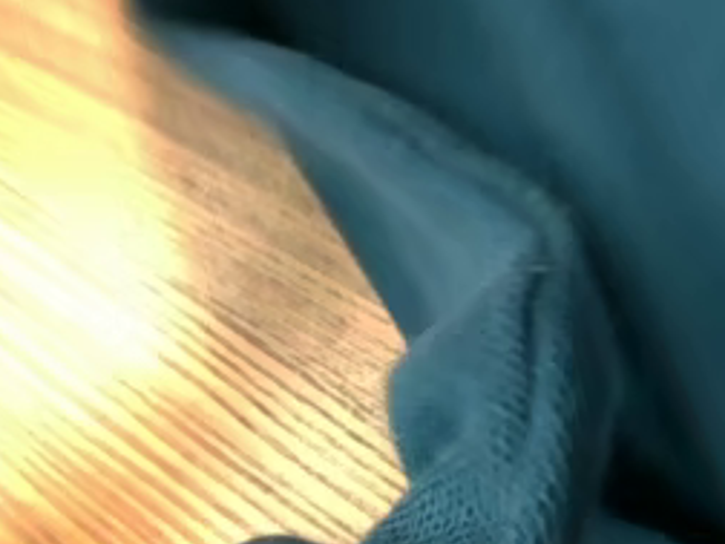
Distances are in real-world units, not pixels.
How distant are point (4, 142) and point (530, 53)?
6.50 inches

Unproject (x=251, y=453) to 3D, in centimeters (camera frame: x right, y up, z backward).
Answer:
(-3.0, -5.1, -26.5)

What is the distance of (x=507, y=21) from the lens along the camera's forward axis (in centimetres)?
20.9

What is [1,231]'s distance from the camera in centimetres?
29.8

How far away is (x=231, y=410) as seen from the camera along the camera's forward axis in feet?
0.873

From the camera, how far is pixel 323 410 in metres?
0.251

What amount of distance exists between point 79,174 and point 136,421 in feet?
0.243

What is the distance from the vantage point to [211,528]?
0.278 metres

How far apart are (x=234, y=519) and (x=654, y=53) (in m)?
0.173

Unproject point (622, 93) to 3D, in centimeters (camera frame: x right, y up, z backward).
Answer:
(5.7, 3.9, -20.0)

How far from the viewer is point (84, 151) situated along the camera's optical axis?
27.6cm

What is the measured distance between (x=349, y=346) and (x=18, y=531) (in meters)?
0.150

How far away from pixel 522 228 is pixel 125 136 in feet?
0.392

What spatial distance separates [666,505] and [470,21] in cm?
12.2

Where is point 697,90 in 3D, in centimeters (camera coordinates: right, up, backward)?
(7.2, 3.9, -19.2)

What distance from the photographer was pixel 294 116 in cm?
23.4

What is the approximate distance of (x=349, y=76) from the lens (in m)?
0.233

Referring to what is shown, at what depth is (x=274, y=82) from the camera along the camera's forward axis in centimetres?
23.4
